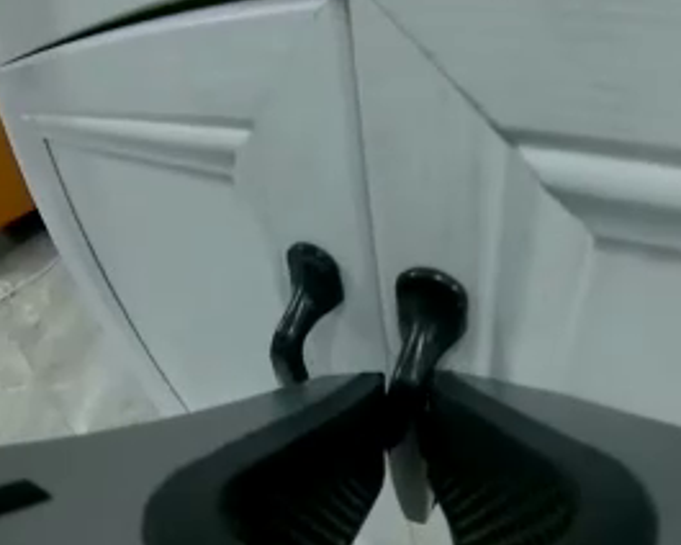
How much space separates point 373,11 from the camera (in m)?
0.078

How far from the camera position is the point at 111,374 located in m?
0.894

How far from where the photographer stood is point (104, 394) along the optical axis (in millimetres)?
846

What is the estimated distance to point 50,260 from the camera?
1.343 metres

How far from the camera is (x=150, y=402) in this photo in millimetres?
823
